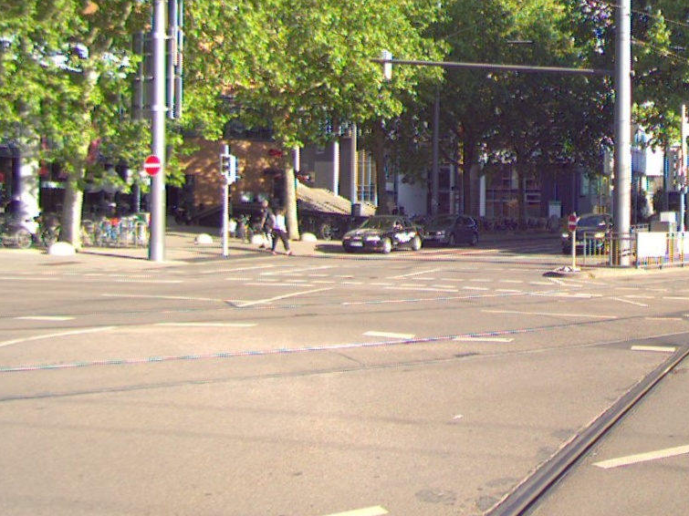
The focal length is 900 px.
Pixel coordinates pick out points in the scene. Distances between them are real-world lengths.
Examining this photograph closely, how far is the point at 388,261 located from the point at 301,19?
16.2 metres

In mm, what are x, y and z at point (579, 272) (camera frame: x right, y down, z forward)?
(5484, 335, 20490)

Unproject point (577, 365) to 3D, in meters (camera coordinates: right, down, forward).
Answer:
(2.36, 1.06, 8.96)

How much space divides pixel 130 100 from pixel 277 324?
61.0 ft

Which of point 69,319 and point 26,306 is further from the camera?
point 26,306

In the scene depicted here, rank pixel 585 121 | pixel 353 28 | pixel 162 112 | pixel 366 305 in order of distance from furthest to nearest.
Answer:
pixel 585 121 > pixel 353 28 > pixel 162 112 > pixel 366 305

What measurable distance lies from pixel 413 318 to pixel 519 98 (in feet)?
152

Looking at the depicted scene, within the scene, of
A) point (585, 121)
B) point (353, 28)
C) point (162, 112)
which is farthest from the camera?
point (585, 121)

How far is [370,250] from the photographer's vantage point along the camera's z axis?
3420cm

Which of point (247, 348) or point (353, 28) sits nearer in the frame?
point (247, 348)

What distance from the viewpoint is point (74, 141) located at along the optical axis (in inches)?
1149

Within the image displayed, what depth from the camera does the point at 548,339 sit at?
10756 millimetres

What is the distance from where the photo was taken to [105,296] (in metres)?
16.7

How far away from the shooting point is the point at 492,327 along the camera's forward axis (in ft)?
38.8

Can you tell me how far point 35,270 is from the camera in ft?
85.7

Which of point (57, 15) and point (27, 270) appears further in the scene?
point (57, 15)

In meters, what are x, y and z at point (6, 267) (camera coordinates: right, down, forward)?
(-8.86, 0.18, 26.85)

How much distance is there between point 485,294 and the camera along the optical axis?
1679cm

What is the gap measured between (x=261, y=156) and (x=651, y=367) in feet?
223

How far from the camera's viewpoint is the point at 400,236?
35437 mm

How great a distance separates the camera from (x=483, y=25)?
51.5 m

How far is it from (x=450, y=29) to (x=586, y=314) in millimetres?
33338

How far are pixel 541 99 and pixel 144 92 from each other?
33251 millimetres
